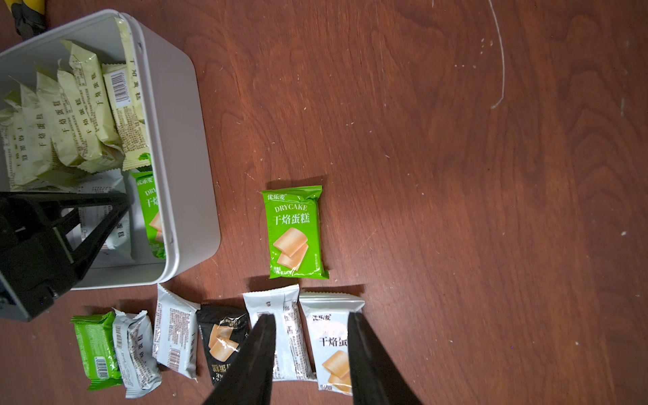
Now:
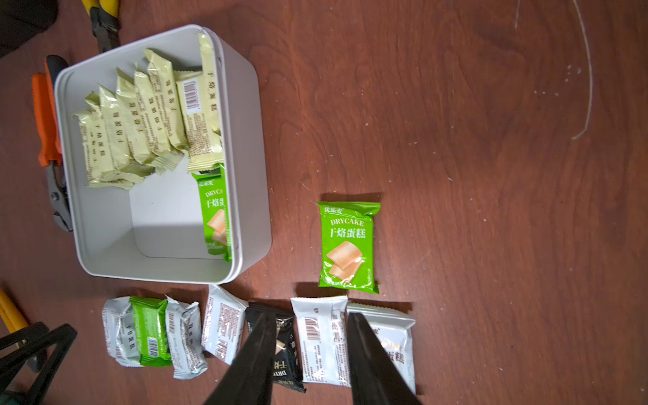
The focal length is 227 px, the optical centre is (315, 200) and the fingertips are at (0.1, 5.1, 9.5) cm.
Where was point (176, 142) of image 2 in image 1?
[104, 137]
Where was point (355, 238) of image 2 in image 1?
[300, 223]
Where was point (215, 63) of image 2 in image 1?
[134, 48]
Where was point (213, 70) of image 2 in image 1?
[133, 56]
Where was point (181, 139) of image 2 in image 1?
[110, 134]
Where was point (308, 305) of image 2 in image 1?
[261, 299]
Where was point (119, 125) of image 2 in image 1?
[42, 127]
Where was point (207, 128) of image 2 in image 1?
[138, 120]
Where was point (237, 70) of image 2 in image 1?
[167, 59]
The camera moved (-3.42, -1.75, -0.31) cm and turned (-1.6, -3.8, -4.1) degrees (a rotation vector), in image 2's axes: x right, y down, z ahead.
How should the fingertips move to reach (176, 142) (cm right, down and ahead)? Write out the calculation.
In image 1: (104, 137)
Lens distortion: small
Corrected for the turn = (104, 137) rotated by (1.6, 3.8, 4.1) degrees = (134, 120)
Disparity in x = 134 − 176 = -42 px
Pixels from centre = 134 − 315 = -181 px
Depth = (focal length × move right − pixels from centre × move ahead) / disparity = (227 × (-3.42) − (-181) × (-0.31)) / (-42) = (-776.34 − 56.11) / (-42) = -832.45 / (-42) = 19.8 cm
Right of the camera ≈ -12.2 cm
Down from the camera ≈ -4.7 cm
Offset = (right, down, depth) − fingertips = (-12.2, -4.7, 19.8) − (0.1, 5.1, 9.5) = (-12.3, -9.8, 10.3) cm
Is that point where the fingertips would close? no
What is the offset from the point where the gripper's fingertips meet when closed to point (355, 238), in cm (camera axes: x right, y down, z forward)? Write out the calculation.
In image 1: (300, 223)
Lens distortion: small
Corrected for the turn = (300, 223) rotated by (1.6, 3.8, 4.1) degrees = (314, 216)
Disparity in x = 314 − 355 = -41 px
Pixels from centre = 314 − 315 = -1 px
Depth = (focal length × move right − pixels from centre × move ahead) / disparity = (227 × (-3.42) − (-1) × (-0.31)) / (-41) = (-776.34 − 0.31) / (-41) = -776.65 / (-41) = 18.9 cm
Right of the camera ≈ 3.3 cm
Down from the camera ≈ 2.9 cm
Offset = (right, down, depth) − fingertips = (3.3, 2.9, 18.9) − (0.1, 5.1, 9.5) = (3.2, -2.2, 9.4) cm
Is that point where the fingertips would close? no
